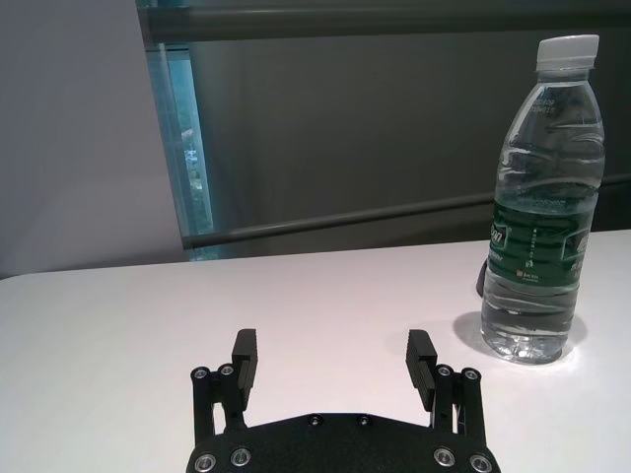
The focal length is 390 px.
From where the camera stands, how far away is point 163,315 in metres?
0.390

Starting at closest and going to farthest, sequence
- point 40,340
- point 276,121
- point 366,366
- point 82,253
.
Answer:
1. point 366,366
2. point 40,340
3. point 82,253
4. point 276,121

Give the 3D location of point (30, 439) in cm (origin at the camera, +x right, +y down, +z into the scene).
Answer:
(-18.7, 13.5, 25.4)

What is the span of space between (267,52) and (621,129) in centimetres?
94.2

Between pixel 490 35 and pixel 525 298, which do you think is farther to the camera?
pixel 490 35

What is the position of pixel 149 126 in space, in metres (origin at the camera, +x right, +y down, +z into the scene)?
(-0.200, -0.134, 0.472)

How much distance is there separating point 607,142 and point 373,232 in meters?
0.673

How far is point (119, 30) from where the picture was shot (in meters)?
0.431

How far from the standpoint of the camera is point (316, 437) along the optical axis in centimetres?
9.7

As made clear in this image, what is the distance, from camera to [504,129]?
0.965 metres

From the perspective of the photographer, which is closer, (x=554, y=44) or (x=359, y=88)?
(x=554, y=44)

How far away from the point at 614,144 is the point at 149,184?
3.812 ft

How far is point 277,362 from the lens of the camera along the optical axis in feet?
1.024

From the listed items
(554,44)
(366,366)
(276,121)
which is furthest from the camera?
(276,121)

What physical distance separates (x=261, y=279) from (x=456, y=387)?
0.340 meters

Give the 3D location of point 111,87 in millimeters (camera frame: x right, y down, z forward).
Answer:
(-235, -175, 449)

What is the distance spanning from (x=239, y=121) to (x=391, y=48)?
1.237ft

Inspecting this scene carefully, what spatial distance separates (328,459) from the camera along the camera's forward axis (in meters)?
0.091

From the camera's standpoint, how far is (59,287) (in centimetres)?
46.3

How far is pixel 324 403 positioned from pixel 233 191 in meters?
0.709

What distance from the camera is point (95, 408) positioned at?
27.6 centimetres

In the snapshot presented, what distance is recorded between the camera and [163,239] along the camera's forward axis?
526 mm
